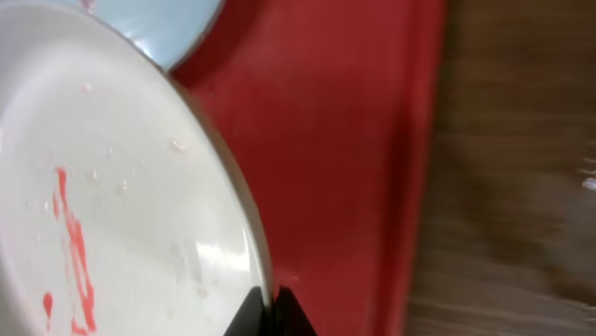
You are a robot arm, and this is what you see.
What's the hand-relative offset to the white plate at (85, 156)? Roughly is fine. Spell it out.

left by seven centimetres / up by three centimetres / forward by five centimetres

